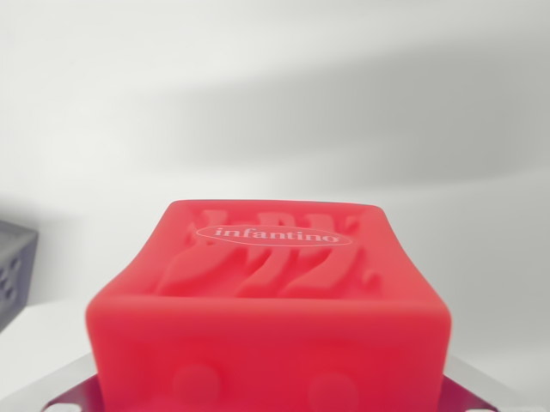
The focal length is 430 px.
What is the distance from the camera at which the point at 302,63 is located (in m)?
0.235

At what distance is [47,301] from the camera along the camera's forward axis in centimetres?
27.7

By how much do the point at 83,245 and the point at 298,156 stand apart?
0.141m

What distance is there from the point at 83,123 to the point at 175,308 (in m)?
0.207

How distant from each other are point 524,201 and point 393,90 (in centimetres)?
10.3

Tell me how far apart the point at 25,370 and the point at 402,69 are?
304mm

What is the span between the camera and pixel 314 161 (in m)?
0.250

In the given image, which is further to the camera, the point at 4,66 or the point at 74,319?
the point at 74,319

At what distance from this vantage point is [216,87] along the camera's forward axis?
0.239 m

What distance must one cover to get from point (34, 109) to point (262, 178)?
0.431ft

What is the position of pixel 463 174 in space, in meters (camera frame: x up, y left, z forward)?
(0.019, -0.105, 0.252)

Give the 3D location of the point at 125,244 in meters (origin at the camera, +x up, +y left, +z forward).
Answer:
(-0.022, 0.095, 0.265)

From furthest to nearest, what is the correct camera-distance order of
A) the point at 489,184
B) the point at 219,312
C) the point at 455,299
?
the point at 455,299 → the point at 489,184 → the point at 219,312

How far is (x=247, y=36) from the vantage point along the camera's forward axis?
231 mm

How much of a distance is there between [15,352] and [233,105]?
217mm

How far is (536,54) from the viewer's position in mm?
233

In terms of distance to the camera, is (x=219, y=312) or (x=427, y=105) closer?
(x=219, y=312)

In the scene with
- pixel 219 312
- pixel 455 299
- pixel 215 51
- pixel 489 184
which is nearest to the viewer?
pixel 219 312

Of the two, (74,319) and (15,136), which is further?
(74,319)

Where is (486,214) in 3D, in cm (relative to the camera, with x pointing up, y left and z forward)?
(-0.4, -12.1, 25.9)

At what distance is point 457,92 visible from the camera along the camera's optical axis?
9.41 inches

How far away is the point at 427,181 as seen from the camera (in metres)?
0.253

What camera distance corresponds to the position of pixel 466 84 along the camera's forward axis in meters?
0.238
